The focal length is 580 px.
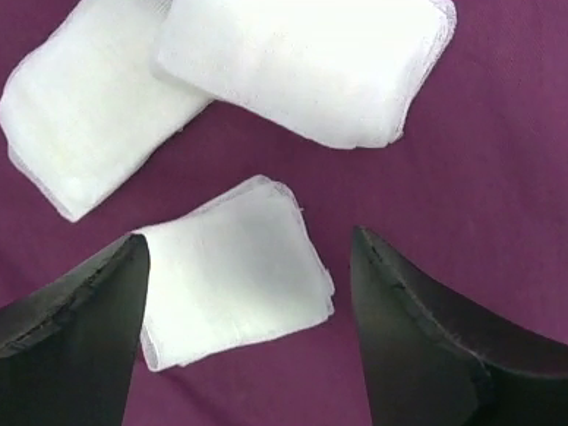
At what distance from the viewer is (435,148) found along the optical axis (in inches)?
7.10

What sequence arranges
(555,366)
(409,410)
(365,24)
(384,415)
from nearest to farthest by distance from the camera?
(555,366), (409,410), (384,415), (365,24)

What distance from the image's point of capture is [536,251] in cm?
18.5

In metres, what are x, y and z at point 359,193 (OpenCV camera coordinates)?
(0.024, -0.006, 0.188)

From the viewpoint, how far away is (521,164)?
0.584 ft

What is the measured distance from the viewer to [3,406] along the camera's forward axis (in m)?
0.071

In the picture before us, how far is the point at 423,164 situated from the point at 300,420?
103 mm

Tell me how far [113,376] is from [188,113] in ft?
0.300

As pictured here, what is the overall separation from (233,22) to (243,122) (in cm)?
3.4

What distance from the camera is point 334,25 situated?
16.4cm

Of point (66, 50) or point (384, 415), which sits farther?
point (66, 50)

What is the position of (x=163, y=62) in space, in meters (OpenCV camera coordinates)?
(-0.036, -0.045, 0.168)

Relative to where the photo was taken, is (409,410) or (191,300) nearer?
(409,410)

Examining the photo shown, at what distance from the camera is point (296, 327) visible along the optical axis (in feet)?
0.665

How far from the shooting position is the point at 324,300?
0.199 metres

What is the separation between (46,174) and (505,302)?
157 millimetres

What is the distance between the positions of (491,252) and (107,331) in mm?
125

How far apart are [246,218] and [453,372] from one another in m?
0.127

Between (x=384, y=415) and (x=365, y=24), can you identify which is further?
(x=365, y=24)

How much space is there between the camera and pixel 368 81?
6.57 inches

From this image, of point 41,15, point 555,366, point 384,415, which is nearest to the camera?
point 555,366

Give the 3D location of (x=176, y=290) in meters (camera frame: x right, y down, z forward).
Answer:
(-0.038, 0.027, 0.203)

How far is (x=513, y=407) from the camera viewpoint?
54 mm
